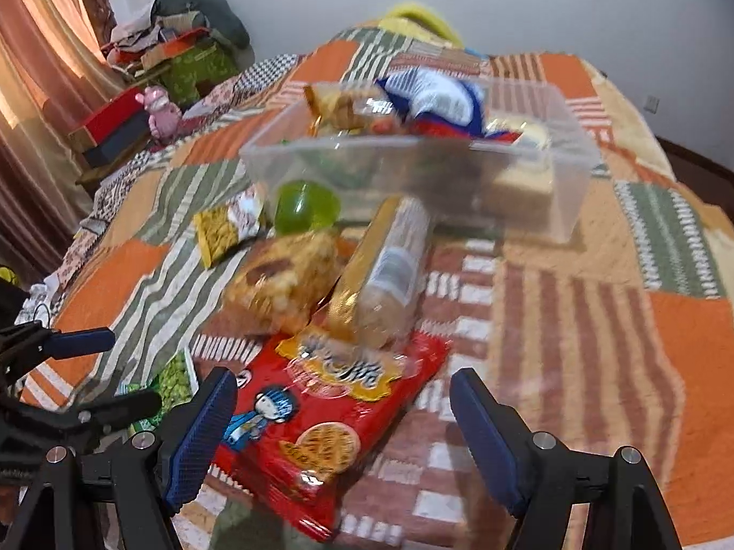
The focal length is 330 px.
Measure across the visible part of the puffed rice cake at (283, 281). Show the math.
Real span ≈ 7.6 cm
Edges: (249, 333), (318, 229)
Span in pixels = √((318 - 249)² + (333 - 229)²) = 125 px
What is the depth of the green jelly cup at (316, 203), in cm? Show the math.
Real span ≈ 4.7 cm
Edges: (275, 209), (340, 201)
Span in pixels = √((340 - 275)² + (209 - 201)²) = 65 px
Distance from the camera = focal length × real span / span in pixels = 330 × 4.7 / 65 = 23.9 cm
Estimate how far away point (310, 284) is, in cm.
17.7
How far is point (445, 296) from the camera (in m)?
0.19
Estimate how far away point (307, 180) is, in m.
0.23
